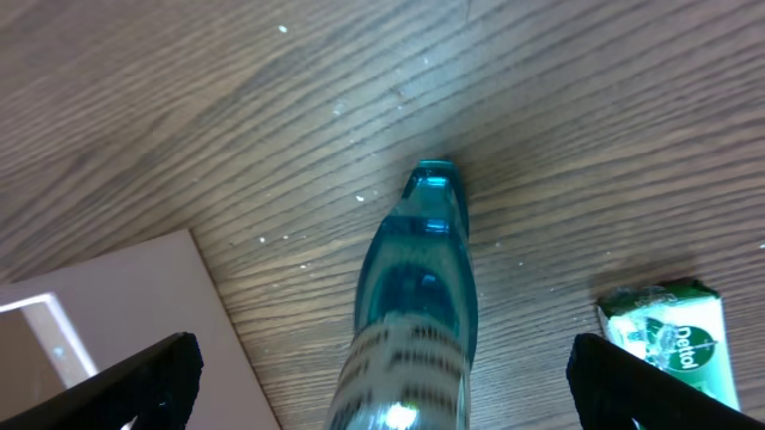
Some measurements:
left/right distance from the fingertips to the bottle at (402,389)
About 0.5 cm to the right, I think.
From the fingertips, how far forward (along the gripper axis) is the small green packet at (662,321)?
Around 9.3 cm forward.
teleop check: sideways distance from claw to the small green packet at (662,321)?
Around 15.2 cm to the right.
Quick one: depth of the bottle at (402,389)?
About 7.8 cm from the camera.
